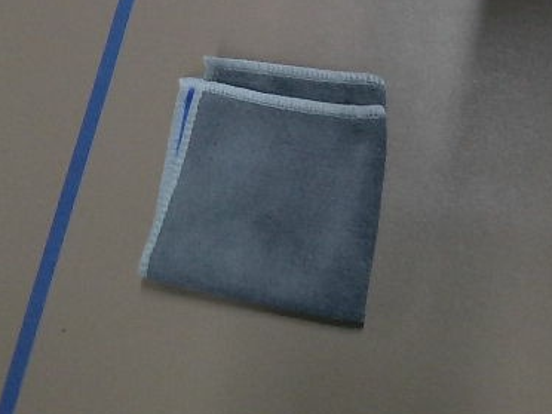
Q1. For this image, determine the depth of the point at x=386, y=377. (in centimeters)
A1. About 35.1 centimeters.

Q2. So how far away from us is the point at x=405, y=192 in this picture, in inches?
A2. About 14.5 inches.

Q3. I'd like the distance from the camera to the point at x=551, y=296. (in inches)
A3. 13.5 inches or so.

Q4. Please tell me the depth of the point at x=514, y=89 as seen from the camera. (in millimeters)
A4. The point at x=514, y=89 sits about 369 millimeters away.

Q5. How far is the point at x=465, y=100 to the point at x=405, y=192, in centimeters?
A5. ~6.1 centimeters

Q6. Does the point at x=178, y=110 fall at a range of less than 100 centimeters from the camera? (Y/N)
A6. Y

